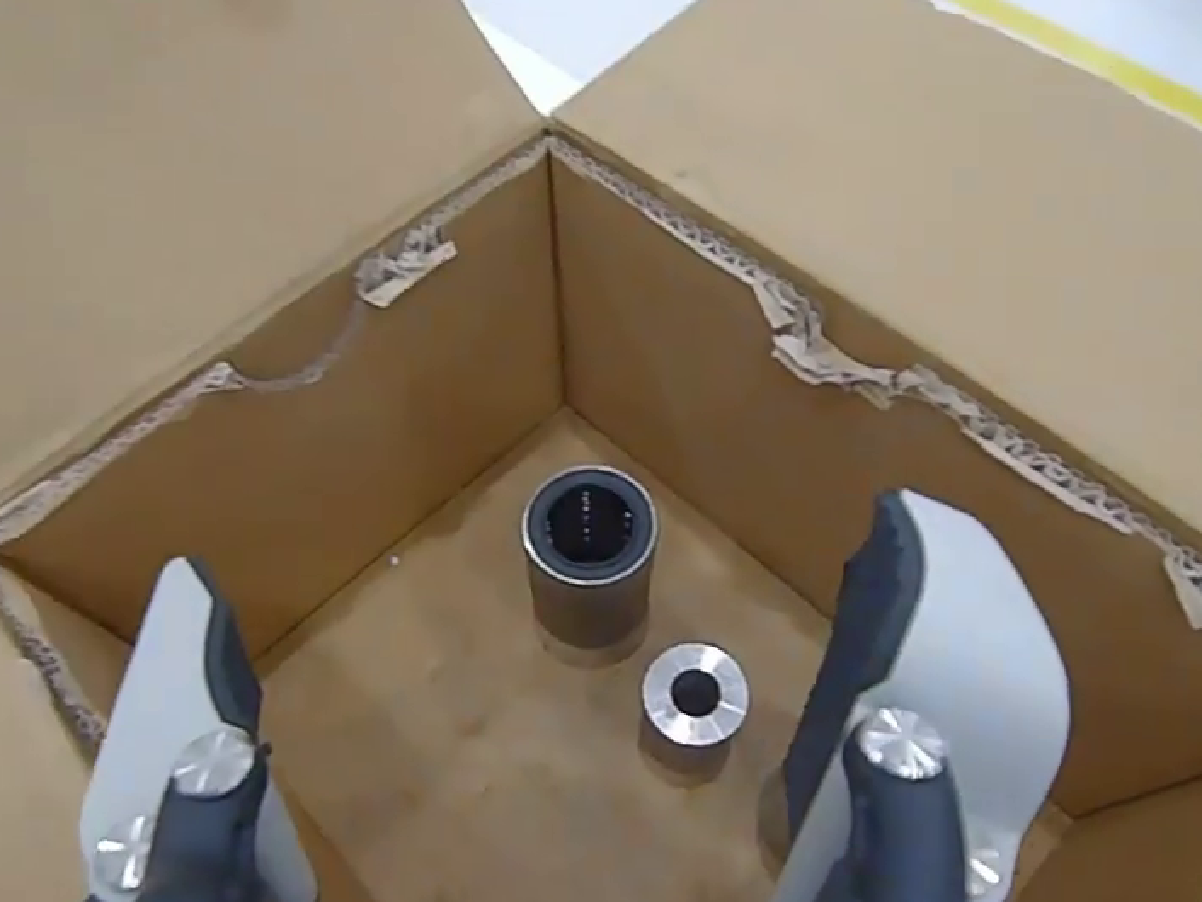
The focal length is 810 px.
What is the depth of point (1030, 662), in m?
0.084
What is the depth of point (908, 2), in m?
0.277
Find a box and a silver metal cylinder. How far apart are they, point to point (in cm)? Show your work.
Box: at (193, 235), depth ≈ 23.6 cm
Silver metal cylinder: at (593, 521), depth ≈ 32.3 cm
Offset in the image plane ≈ 14.5 cm
Depth offset = 32.3 − 23.6 = 8.7 cm
Total distance = √(offset in the image plane² + depth offset²) = √(14.5² + 8.7²) = 16.9 cm
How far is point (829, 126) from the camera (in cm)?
26.1
